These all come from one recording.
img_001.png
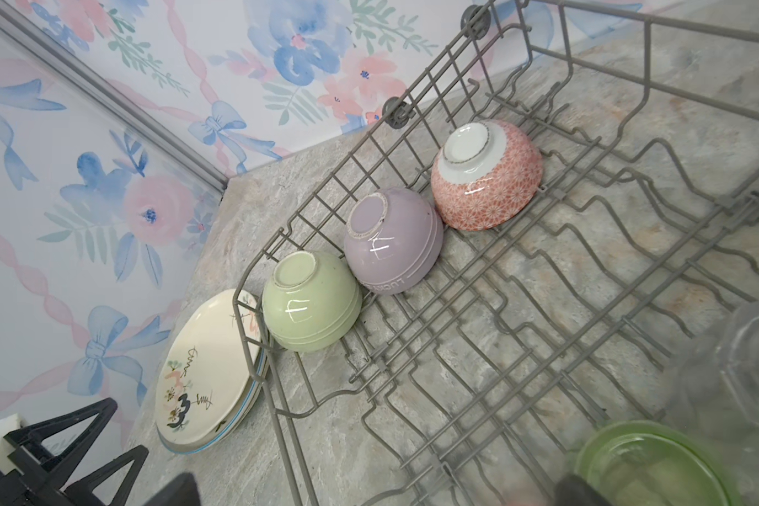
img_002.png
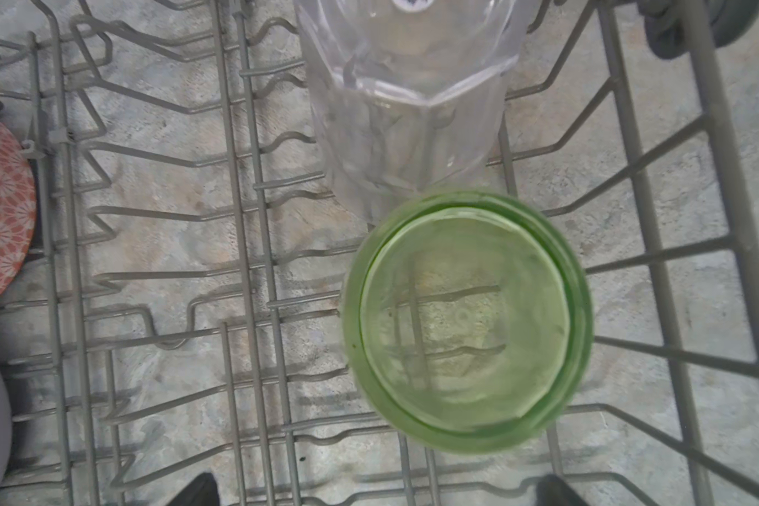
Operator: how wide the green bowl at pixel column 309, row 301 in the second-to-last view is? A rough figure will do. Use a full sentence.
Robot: The physical width of the green bowl at pixel column 309, row 301 in the second-to-last view comes out to 10 centimetres.
